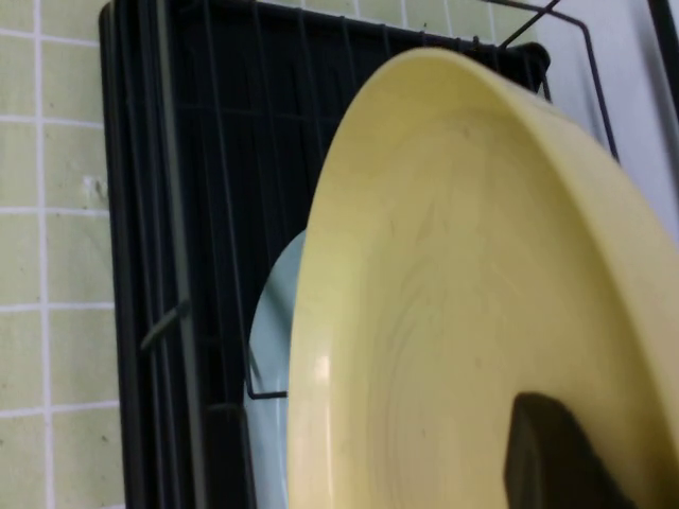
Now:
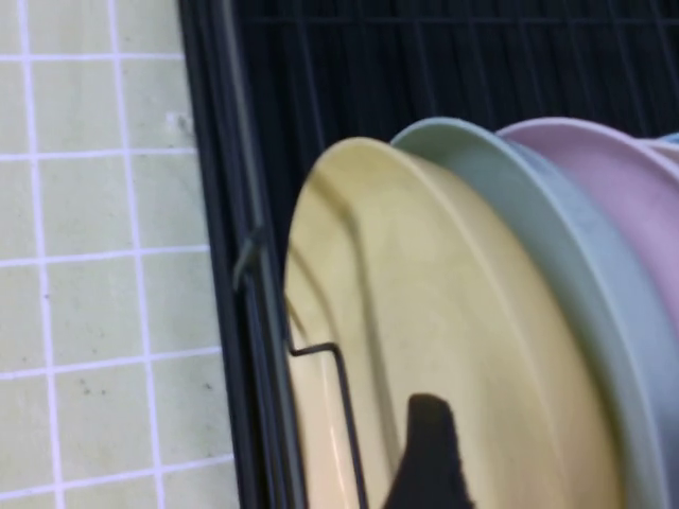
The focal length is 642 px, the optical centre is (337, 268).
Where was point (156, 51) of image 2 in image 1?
[79, 119]
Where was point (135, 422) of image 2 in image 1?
[30, 472]
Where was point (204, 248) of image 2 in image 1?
[109, 306]
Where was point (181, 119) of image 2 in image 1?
[98, 183]
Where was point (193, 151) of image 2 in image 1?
[106, 213]
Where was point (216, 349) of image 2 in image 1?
[115, 403]
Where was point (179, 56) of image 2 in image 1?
[101, 126]
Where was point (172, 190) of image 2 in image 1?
[84, 249]
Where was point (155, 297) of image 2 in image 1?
[59, 350]
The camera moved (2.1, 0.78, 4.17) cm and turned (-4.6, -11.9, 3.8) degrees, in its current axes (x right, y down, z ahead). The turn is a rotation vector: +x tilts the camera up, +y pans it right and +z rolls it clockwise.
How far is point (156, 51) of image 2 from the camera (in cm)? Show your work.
In image 1: (79, 119)
Lens distortion: small
Without the rotation = (79, 119) rotated by (4.6, 11.9, -3.8) degrees = (210, 87)
Disparity in x = 210 - 156 = 54 px
Pixels from centre = 210 - 337 = -127 px
Depth = (focal length * move right - pixels from centre * move ahead) / disparity = (642 * 2.1 - (-127) * 4.17) / 54 = (1348.2 - (-529.59)) / 54 = 1877.79 / 54 = 34.8 cm
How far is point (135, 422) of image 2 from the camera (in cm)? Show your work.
In image 1: (30, 472)
Lens distortion: small
Without the rotation = (30, 472) rotated by (4.6, 11.9, -3.8) degrees = (197, 418)
Disparity in x = 197 - 135 = 62 px
Pixels from centre = 197 - 337 = -140 px
Depth = (focal length * move right - pixels from centre * move ahead) / disparity = (642 * 2.1 - (-140) * 4.17) / 62 = (1348.2 - (-583.8)) / 62 = 1932 / 62 = 31.2 cm
